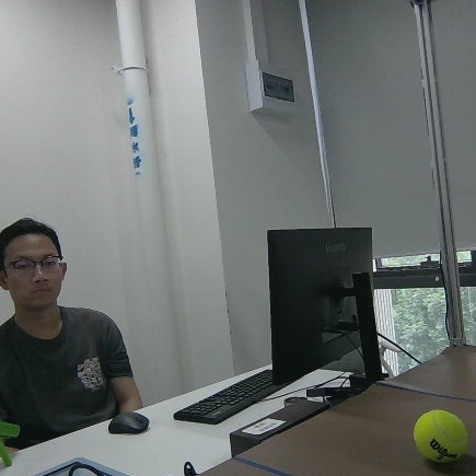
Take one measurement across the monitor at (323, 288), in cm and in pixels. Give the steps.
Physical size ~ 31.6 cm
Endpoints: (321, 229), (326, 365)
Apparent size = sqrt((326 - 321)**2 + (365 - 229)**2) = 136 px
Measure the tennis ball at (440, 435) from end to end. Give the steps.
Physical size ~ 6.4 cm
Endpoints: (440, 410), (440, 462)
Apparent size = 462 - 410 = 52 px
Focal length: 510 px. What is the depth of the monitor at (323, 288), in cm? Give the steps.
Depth = focal length * physical size / apparent size = 510 * 31.6 / 136 = 118.5 cm
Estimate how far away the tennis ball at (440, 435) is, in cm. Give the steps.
Depth = focal length * physical size / apparent size = 510 * 6.4 / 52 = 62.8 cm
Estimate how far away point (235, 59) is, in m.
2.645
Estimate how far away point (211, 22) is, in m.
2.541
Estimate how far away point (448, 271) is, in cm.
130.7
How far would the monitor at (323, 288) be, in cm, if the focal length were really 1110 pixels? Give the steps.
Depth = focal length * physical size / apparent size = 1110 * 31.6 / 136 = 257.9 cm
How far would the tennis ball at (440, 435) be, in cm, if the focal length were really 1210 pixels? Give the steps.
Depth = focal length * physical size / apparent size = 1210 * 6.4 / 52 = 148.9 cm
